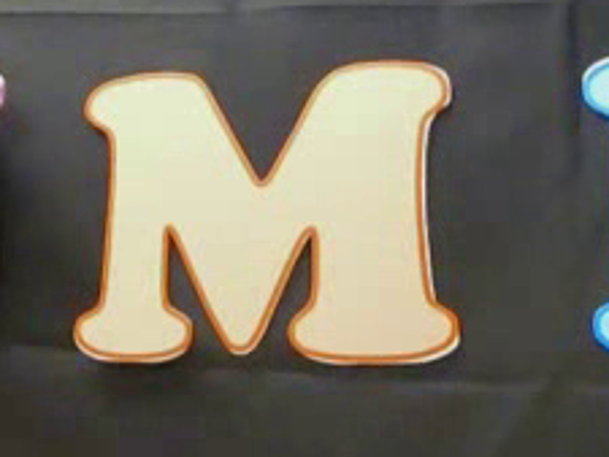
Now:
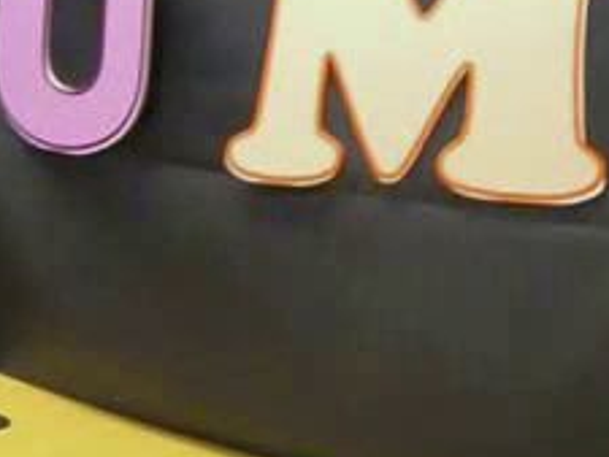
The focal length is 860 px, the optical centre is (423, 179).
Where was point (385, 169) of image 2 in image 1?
[237, 341]
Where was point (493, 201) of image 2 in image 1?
[350, 365]
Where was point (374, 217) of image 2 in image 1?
[232, 388]
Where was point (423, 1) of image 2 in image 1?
[260, 166]
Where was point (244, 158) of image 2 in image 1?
[94, 337]
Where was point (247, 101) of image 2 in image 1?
[91, 278]
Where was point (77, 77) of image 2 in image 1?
out of view
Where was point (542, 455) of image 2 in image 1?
out of view
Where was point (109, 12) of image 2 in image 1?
out of view
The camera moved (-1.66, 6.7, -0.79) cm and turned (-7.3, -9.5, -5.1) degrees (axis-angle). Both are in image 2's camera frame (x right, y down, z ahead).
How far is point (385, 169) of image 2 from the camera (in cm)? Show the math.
In image 1: (237, 341)
Lens distortion: too large to triangulate
Depth ≈ 81.3 cm
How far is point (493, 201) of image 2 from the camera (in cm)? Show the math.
In image 1: (350, 365)
Lens distortion: too large to triangulate
Depth ≈ 78.9 cm
